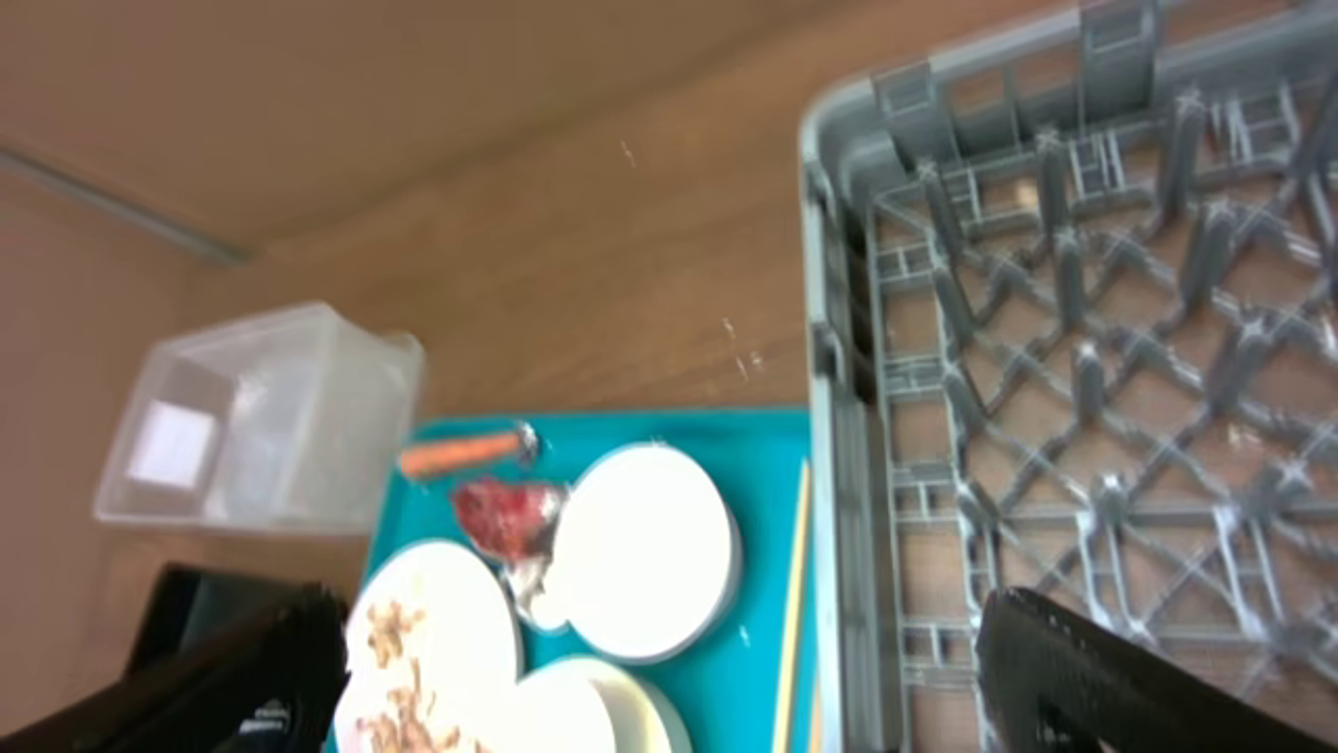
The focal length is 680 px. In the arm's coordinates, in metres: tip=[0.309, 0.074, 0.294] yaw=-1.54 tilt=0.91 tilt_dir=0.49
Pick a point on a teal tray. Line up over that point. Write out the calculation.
Teal tray: pixel (745, 442)
Where the gripper would land: (954, 626)
Gap right in the picture: about -0.115 m
Gap up in the picture: about 0.112 m
Picture right, in the arm's axes = (cos(yaw), sin(yaw)) = (cos(-1.54), sin(-1.54)) = (0.031, -1.000)
Picture up, in the arm's axes = (-sin(yaw), cos(yaw)) = (1.000, 0.031)
Move = gap right * picture right + gap up * picture up = -0.115 * (0.031, -1.000) + 0.112 * (1.000, 0.031) = (0.108, 0.118) m
Goal = tip + move = (0.309, 0.074) + (0.108, 0.118) = (0.417, 0.192) m
Distance to move = sqrt(0.108^2 + 0.118^2) = 0.160 m
Lined up before moving (within 0.02 m)? 0.160 >= 0.02, so no
